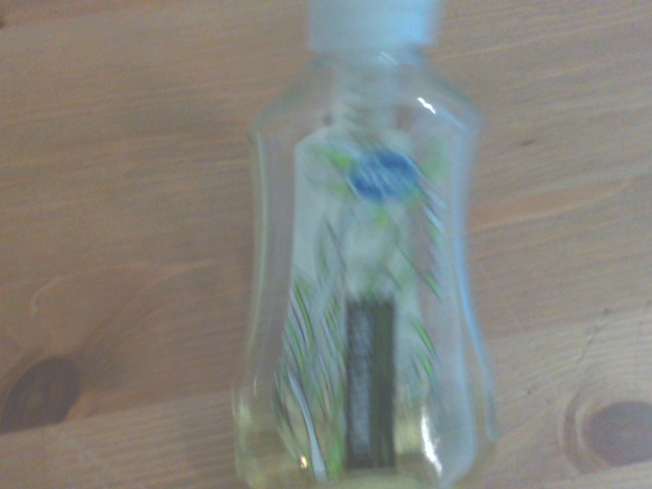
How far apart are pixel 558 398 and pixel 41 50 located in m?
0.218

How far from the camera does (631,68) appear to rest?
23.3 cm

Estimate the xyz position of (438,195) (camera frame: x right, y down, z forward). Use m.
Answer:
(0.040, -0.020, 0.215)

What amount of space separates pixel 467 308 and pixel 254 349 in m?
0.073

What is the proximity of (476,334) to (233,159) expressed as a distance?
0.104 meters

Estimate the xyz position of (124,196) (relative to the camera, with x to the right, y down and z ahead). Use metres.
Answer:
(-0.069, -0.019, 0.214)

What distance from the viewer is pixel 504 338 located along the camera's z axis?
0.208 m

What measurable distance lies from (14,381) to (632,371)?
0.202 metres

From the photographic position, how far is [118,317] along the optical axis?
0.673 ft

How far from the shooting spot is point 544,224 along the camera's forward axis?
0.716ft

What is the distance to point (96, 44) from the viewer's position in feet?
0.745

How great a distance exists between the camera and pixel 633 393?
0.206 metres

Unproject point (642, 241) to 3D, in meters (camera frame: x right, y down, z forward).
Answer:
(0.112, -0.003, 0.218)

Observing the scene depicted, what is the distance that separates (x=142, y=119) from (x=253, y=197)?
0.161 ft

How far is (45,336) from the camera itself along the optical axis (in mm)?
203

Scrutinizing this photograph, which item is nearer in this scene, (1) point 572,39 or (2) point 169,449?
(2) point 169,449

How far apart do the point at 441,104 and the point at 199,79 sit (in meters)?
0.089

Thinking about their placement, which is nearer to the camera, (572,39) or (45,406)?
(45,406)

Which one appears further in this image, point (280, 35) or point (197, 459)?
point (280, 35)

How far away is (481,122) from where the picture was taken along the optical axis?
0.742 ft

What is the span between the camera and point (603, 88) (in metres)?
0.231
